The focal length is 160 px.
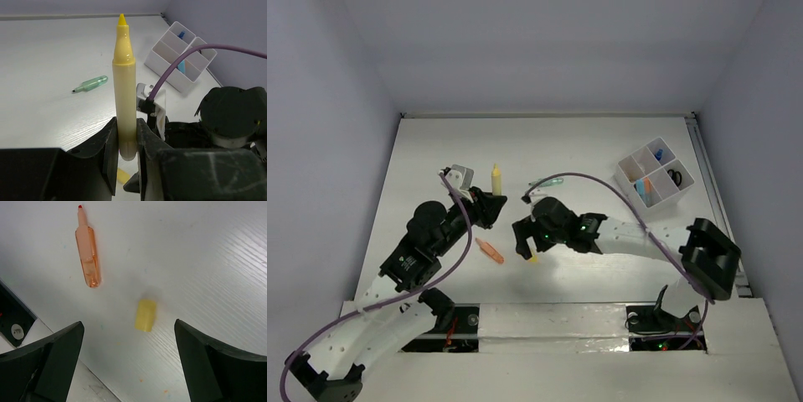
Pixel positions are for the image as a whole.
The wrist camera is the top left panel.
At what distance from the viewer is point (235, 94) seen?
0.579ft

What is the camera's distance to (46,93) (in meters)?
0.418

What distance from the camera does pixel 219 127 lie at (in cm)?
17.1

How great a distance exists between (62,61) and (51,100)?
13.9 cm

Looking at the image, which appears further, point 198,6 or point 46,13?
point 198,6

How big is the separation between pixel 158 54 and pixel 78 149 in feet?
1.899

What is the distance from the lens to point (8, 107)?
369 millimetres

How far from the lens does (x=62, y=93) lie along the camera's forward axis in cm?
43.4

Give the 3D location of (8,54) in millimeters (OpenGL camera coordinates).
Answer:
(-339, 128, -434)

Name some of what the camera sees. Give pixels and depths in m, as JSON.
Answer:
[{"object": "divided white plastic tray", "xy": [166, 62], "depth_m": 0.554}, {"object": "smooth cylindrical yellow marker", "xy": [124, 94], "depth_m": 0.102}]

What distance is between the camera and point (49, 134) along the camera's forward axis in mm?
373

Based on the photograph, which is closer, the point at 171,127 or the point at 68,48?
the point at 171,127

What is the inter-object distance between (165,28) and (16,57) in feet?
2.136

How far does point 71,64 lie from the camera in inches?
19.37

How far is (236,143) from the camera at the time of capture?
17.7 cm

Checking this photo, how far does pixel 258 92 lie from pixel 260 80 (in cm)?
61.9

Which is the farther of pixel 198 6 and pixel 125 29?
pixel 198 6

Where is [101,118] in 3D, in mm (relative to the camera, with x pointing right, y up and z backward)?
(-90, -43, -439)
